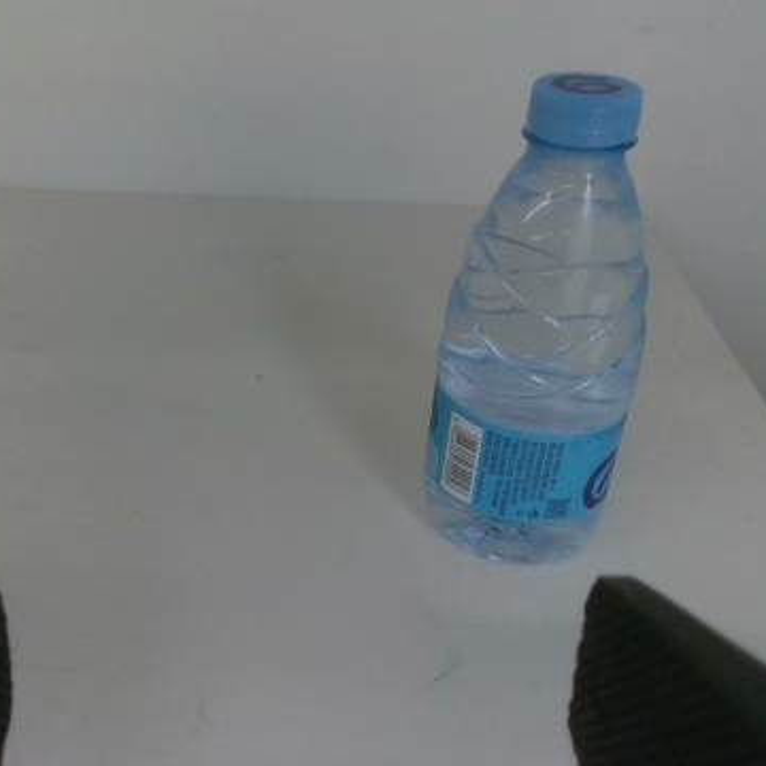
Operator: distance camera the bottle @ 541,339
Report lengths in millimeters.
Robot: 299 millimeters
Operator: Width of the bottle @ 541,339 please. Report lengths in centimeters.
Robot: 6 centimeters
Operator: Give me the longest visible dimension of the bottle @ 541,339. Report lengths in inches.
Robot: 6 inches
